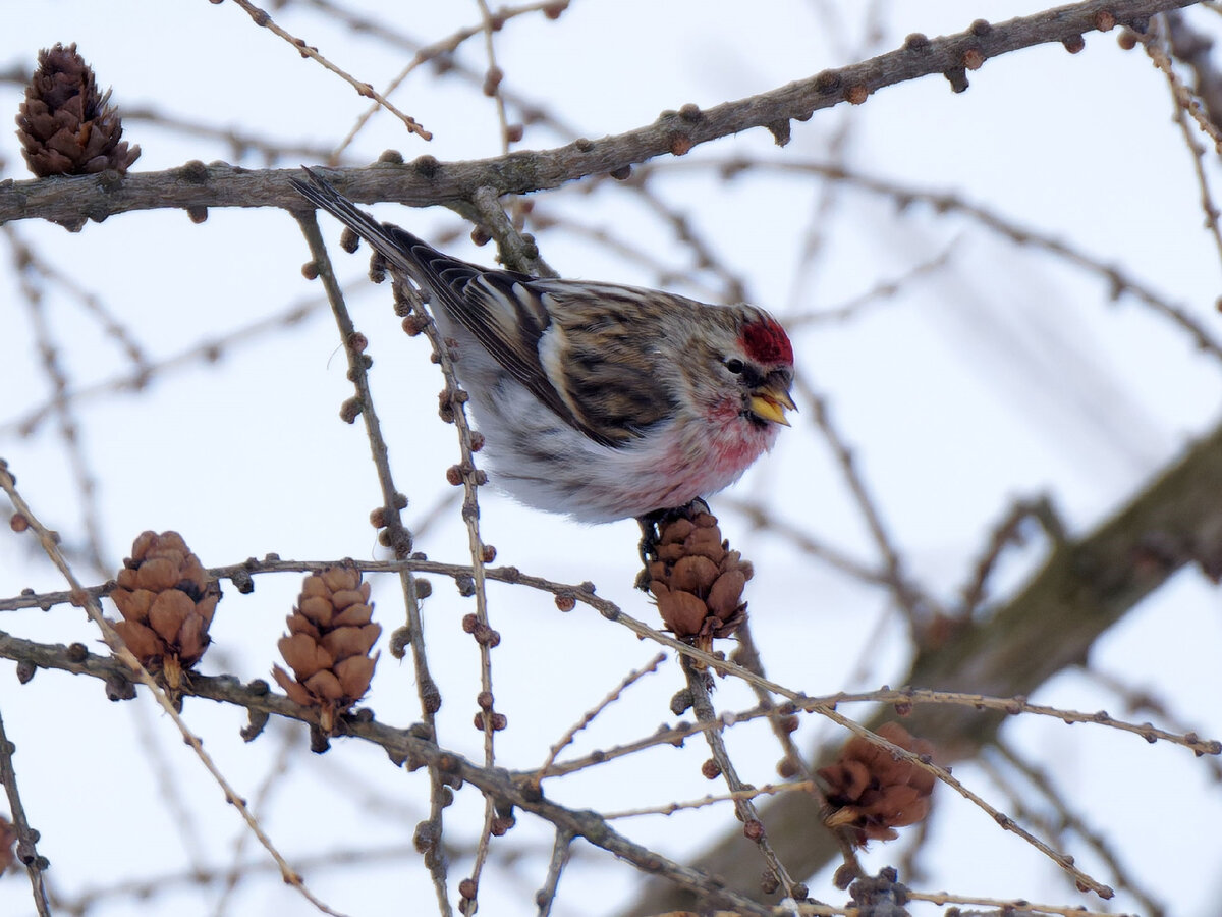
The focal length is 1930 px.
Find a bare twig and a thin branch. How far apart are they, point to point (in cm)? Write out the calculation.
Bare twig: pixel (595, 713), depth ≈ 37.4 cm
Thin branch: pixel (732, 778), depth ≈ 41.1 cm
Offset in the image plane ≈ 3.4 cm
Depth offset = 41.1 - 37.4 = 3.7 cm
Distance = sqrt(offset in the image plane^2 + depth offset^2) = sqrt(3.4^2 + 3.7^2) = 5.0 cm
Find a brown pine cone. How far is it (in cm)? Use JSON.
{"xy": [329, 644], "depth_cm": 39.5}
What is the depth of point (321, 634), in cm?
39.7
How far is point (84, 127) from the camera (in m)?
0.47
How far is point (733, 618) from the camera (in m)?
0.47
